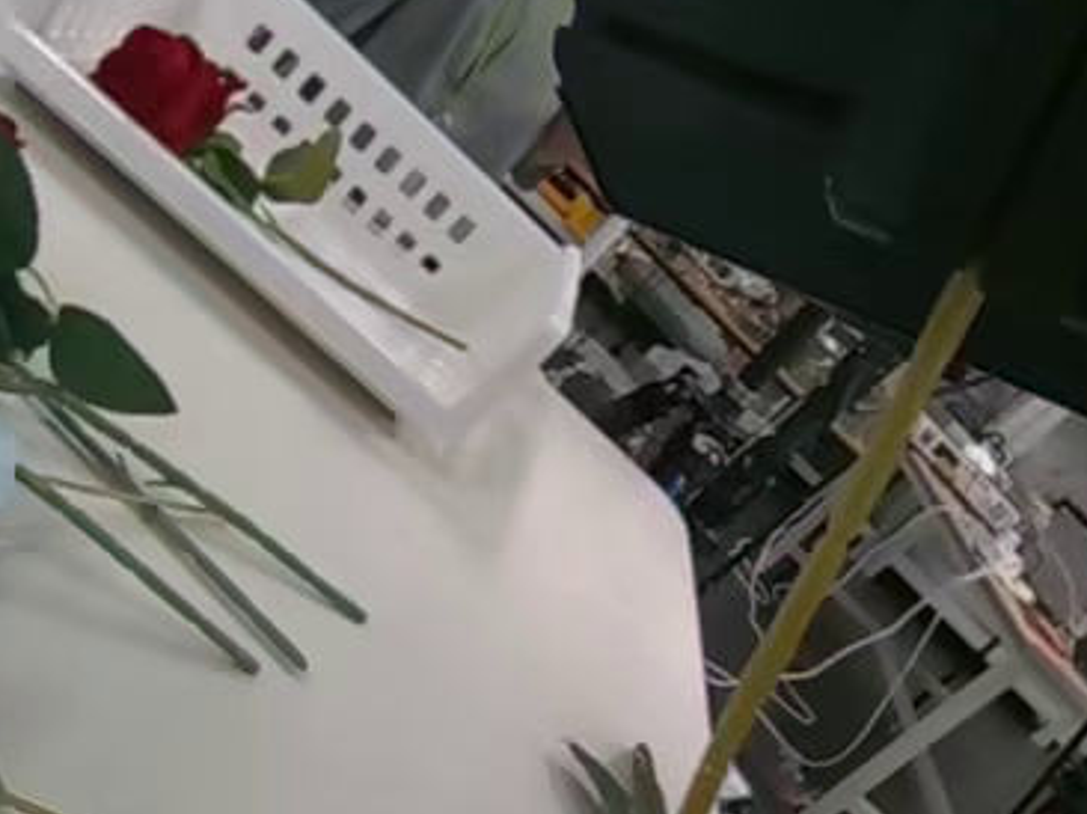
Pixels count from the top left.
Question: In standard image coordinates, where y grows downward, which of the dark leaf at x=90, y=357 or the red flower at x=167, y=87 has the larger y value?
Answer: the dark leaf

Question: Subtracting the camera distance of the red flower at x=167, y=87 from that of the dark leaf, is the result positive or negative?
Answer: negative

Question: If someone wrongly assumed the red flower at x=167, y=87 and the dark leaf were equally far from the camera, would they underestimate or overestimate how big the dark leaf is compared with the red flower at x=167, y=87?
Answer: overestimate

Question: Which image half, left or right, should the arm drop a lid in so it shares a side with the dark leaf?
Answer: left

